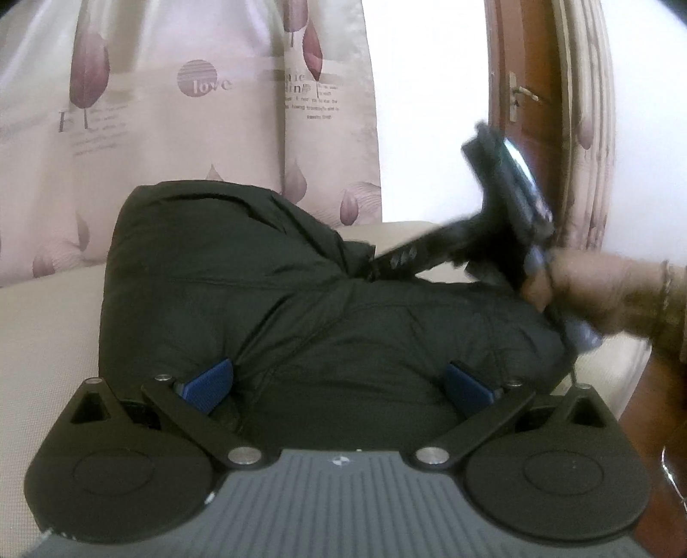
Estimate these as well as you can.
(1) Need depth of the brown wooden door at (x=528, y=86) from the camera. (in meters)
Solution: 0.813 m
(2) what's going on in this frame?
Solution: A gripper is at a bundle of black fabric on a pale bed-like surface, with a person's hand holding a dark device on the right and patterned curtains and a wooden door behind.
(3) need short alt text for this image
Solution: Gripper view of dark fabric on a pale surface in a curtained room.
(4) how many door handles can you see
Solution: Just one
